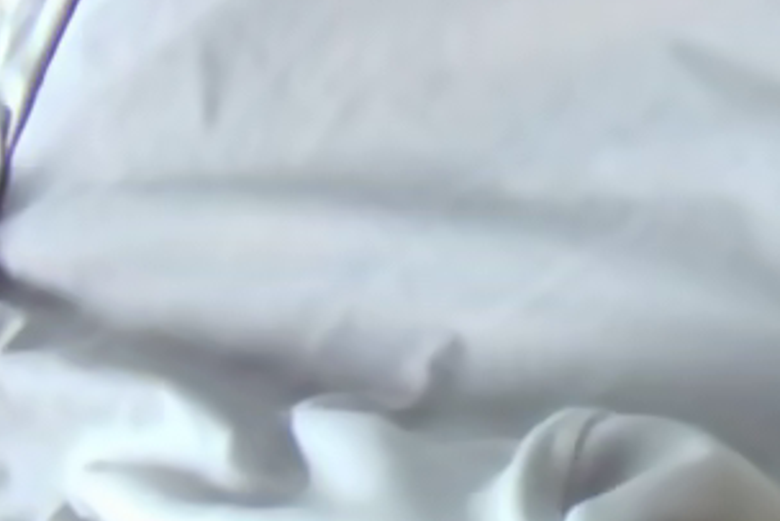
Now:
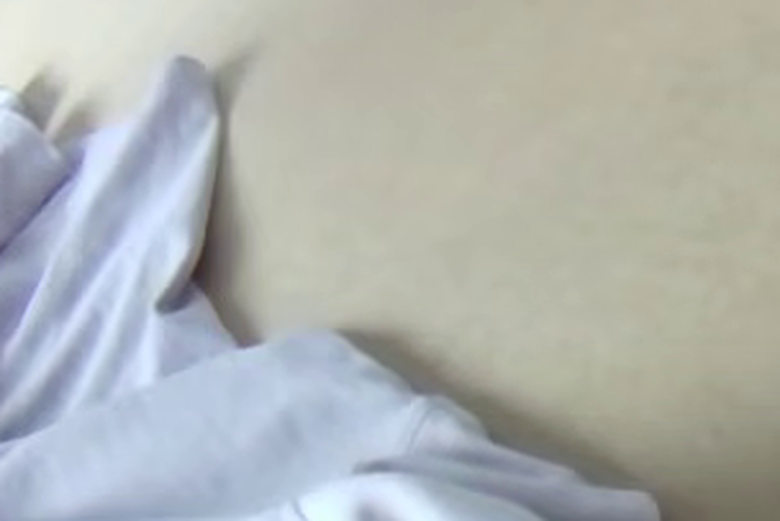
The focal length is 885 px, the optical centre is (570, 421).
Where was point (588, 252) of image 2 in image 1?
[681, 8]
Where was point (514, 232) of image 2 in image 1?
out of view
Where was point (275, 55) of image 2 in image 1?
out of view
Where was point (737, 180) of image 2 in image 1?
out of view
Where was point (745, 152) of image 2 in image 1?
out of view
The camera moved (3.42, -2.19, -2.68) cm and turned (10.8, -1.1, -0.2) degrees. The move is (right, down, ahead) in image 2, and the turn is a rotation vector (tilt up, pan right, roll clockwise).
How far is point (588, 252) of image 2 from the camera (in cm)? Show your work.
Same point in image 1: (681, 8)
Lens distortion: too large to triangulate
Depth by eye ≈ 30.2 cm
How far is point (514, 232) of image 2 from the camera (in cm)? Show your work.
Same point in image 1: out of view, so can't triangulate
Depth by eye ≈ 31.4 cm
